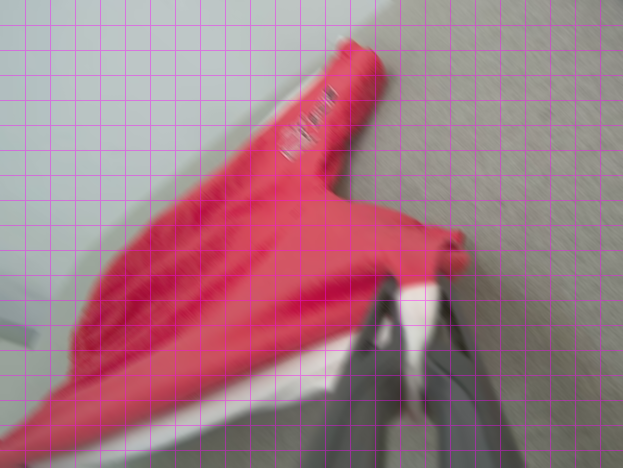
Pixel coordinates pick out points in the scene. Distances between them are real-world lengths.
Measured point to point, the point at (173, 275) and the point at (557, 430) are 26 cm apart.
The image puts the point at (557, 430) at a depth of 15 cm.
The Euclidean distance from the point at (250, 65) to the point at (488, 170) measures 66 cm.
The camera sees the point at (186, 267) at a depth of 33 cm.
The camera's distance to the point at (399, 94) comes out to 30 cm.
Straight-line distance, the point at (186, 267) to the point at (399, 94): 18 cm.
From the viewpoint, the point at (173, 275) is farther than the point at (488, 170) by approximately 12 cm.
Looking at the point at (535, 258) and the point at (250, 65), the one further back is the point at (250, 65).
